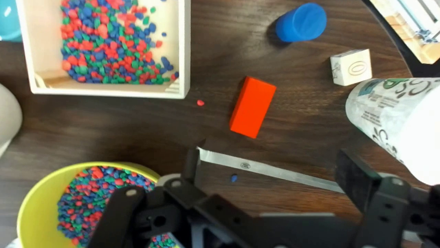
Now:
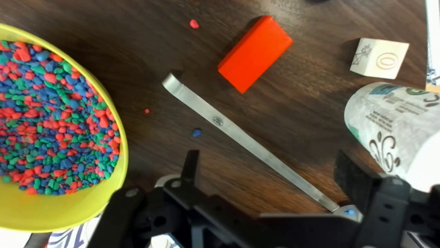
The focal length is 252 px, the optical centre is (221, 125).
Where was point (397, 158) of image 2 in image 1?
[393, 147]
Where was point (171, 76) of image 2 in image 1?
[197, 148]
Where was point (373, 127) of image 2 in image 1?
[369, 125]
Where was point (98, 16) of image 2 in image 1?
[134, 125]
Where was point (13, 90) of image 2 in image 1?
[96, 198]
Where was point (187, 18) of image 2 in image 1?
[194, 100]
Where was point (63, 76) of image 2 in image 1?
[127, 177]
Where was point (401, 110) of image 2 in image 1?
[382, 106]
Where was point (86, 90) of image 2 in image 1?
[144, 180]
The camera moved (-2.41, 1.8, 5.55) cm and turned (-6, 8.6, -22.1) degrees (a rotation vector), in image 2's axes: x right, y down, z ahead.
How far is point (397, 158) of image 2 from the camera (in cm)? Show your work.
Match in image 1: (393, 147)
Lens distortion: small
Corrected for the turn = (393, 147) rotated by (6, -8.6, 22.1) degrees = (327, 171)
Shift in x = 327 − 397 = -70 px
Pixels from centre = 327 − 221 = 106 px
Depth = (focal length × move right − pixels from centre × move ahead) / shift = (252 × (-2.41) − 106 × 5.55) / (-70) = (-607.32 − 588.3) / (-70) = -1195.62 / (-70) = 17.1 cm
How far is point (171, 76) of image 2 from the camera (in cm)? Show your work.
Match in image 1: (197, 148)
Lens distortion: small
Corrected for the turn = (197, 148) rotated by (6, -8.6, 22.1) degrees = (157, 104)
Shift in y = 104 − 76 = 28 px
Pixels from centre = 104 − 125 = -21 px
Depth = (focal length × move down − pixels from centre × move ahead) / shift = (252 × 1.8 − (-21) × 5.55) / 28 = (453.6 − (-116.55)) / 28 = 570.15 / 28 = 20.4 cm
